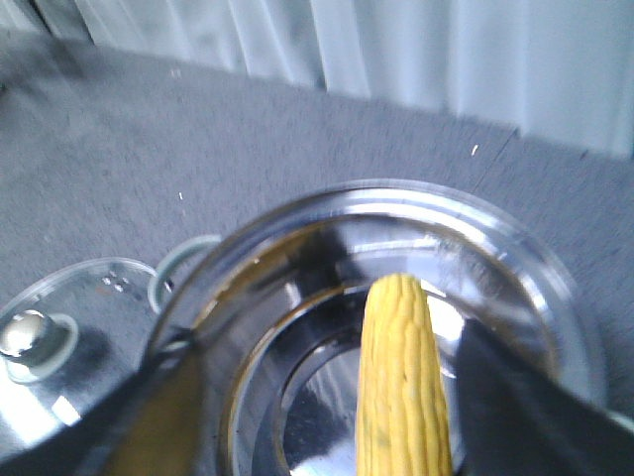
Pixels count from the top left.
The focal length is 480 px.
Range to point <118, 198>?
62.6cm
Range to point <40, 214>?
64.6cm
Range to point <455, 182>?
49.3cm
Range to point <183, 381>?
9.1cm
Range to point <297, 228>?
33.3cm
